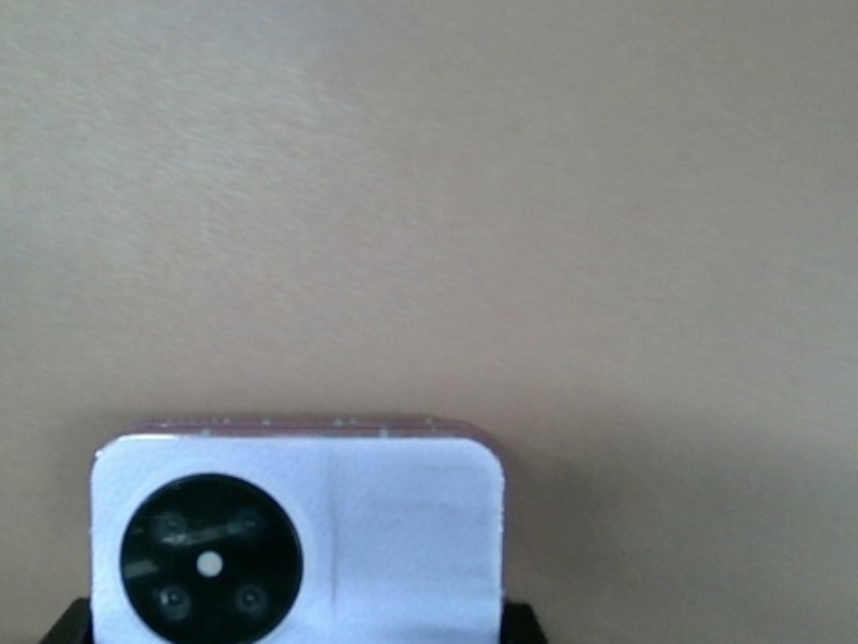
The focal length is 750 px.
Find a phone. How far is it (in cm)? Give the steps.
Location: (300, 585)
Opposite edges: (93, 618), (499, 618)
Apparent span = 499 - 93 = 406 px
Real span ~ 7.4 cm
Distance = focal length * real span / apparent span = 750 * 7.4 / 406 = 13.7 cm
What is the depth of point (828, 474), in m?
0.15
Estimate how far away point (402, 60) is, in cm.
14.9
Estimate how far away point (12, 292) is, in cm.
15.4
